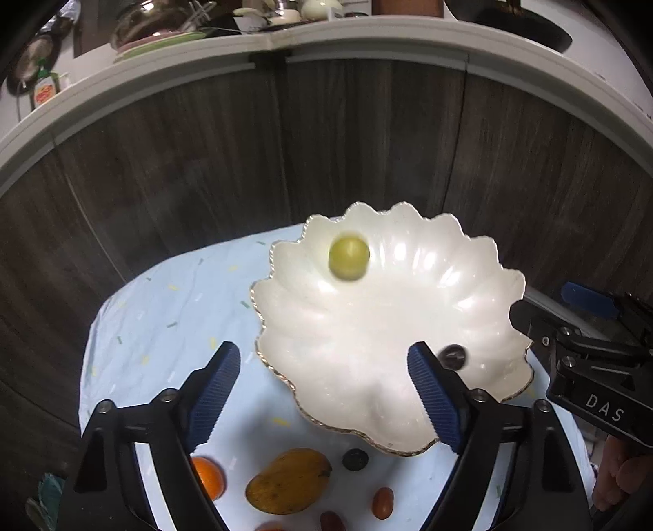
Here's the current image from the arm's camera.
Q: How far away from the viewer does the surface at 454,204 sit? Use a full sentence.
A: The distance from the camera to the surface at 454,204 comes out to 36.8 cm.
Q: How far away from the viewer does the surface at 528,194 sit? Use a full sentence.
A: The distance from the camera to the surface at 528,194 comes out to 26.5 cm.
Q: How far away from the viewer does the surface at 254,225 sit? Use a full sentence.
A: The distance from the camera to the surface at 254,225 comes out to 58.5 cm.
